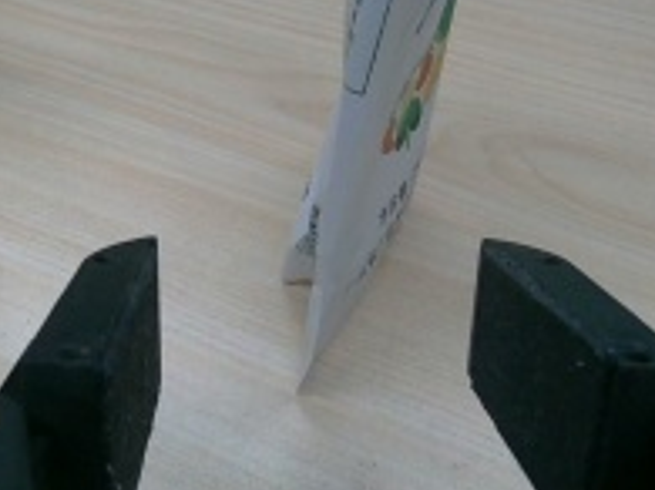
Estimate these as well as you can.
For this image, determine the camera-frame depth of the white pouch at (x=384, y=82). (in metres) About 0.131 meters.
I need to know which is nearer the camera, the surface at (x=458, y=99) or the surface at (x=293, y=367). The surface at (x=293, y=367) sits closer.
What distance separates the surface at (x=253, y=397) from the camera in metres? It's roughly 0.183 meters from the lens.
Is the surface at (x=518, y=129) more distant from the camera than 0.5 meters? no
